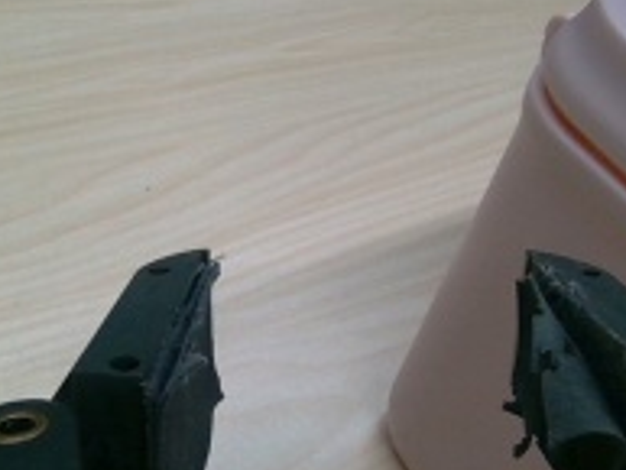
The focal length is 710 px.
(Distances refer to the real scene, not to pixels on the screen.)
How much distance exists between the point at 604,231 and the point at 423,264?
15.8 centimetres

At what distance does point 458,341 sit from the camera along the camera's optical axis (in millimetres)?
173

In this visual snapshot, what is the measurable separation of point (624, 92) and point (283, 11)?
309mm

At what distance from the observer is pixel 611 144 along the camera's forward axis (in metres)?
0.12

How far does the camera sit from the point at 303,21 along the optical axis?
400mm

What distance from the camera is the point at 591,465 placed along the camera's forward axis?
7.7 centimetres

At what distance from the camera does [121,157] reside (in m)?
0.29

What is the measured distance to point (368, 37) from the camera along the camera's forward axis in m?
0.40

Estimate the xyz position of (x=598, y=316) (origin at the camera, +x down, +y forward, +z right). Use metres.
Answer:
(0.010, 0.084, 0.034)

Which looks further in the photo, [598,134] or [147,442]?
[598,134]

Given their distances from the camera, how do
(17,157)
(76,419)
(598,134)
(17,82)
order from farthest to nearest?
1. (17,82)
2. (17,157)
3. (598,134)
4. (76,419)

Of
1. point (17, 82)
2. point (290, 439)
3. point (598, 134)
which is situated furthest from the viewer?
point (17, 82)

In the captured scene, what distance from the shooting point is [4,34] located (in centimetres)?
33.5

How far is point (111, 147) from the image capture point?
0.961 ft

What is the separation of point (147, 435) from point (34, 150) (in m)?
0.24

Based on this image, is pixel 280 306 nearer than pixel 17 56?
Yes

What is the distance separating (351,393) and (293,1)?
26.2 cm

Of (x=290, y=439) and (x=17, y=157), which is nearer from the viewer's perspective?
(x=290, y=439)

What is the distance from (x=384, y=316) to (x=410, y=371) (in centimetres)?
6.2

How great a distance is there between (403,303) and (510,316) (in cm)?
11.2

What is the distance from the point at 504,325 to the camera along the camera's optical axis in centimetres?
15.7

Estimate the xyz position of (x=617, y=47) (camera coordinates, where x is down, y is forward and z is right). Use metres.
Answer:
(-0.031, 0.120, 0.051)

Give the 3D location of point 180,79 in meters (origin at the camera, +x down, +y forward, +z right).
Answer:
(-0.073, 0.337, -0.063)
